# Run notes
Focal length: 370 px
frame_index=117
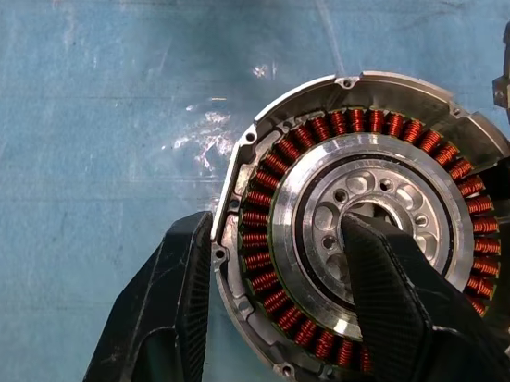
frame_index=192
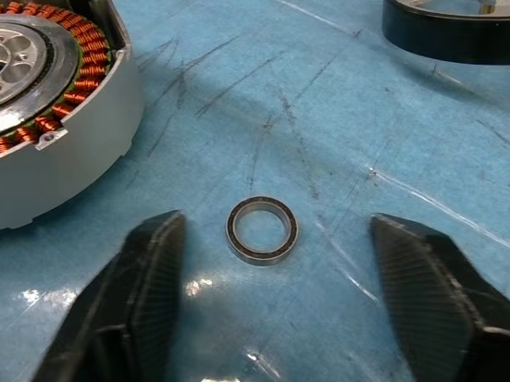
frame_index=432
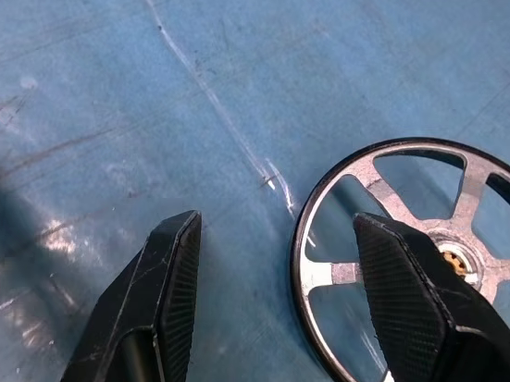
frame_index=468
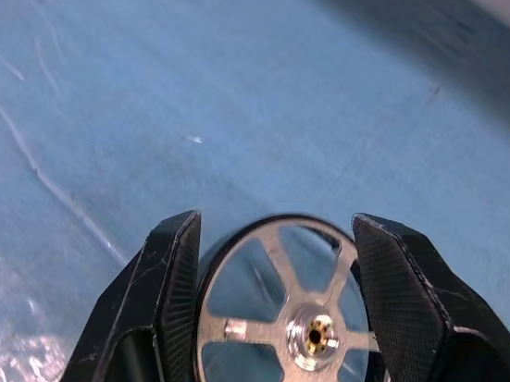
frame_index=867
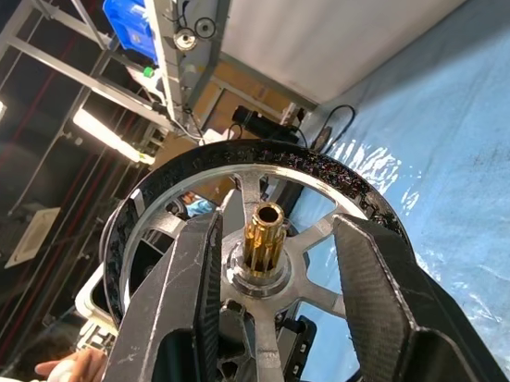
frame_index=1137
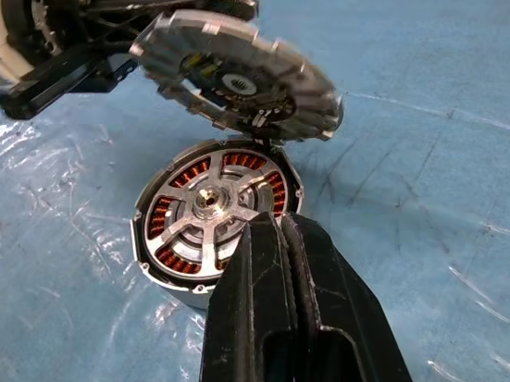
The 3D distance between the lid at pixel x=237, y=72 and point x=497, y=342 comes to 14.1 centimetres.
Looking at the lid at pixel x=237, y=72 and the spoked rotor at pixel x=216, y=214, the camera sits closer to the lid.
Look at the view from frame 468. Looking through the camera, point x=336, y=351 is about 12.4 centimetres away.
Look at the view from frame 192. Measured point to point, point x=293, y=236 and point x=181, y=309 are 3.5 centimetres apart.
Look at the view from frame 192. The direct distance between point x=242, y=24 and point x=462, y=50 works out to 9.1 centimetres.
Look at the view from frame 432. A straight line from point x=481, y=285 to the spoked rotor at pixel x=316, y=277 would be 5.1 centimetres long.
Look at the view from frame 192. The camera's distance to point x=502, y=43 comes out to 11.9 centimetres.
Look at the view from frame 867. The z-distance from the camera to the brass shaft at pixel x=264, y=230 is 9.5 centimetres.
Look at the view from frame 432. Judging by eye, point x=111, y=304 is 6.7 centimetres from the camera.
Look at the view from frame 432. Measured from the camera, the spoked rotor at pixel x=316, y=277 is 11.5 centimetres away.
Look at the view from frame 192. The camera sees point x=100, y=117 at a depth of 9.5 centimetres.
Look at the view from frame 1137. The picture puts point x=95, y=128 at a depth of 33.0 centimetres.
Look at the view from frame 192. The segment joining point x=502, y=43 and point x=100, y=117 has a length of 12.5 centimetres.
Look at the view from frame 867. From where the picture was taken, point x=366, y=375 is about 7.8 centimetres away.
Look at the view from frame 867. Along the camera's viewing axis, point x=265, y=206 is 9.5 centimetres out.
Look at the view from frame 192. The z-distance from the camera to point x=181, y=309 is 9.2 centimetres.
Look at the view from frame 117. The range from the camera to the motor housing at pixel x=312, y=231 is 10.8 centimetres.
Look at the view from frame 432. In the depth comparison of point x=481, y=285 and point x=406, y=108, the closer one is point x=481, y=285.
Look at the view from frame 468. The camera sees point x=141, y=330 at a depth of 6.1 centimetres.
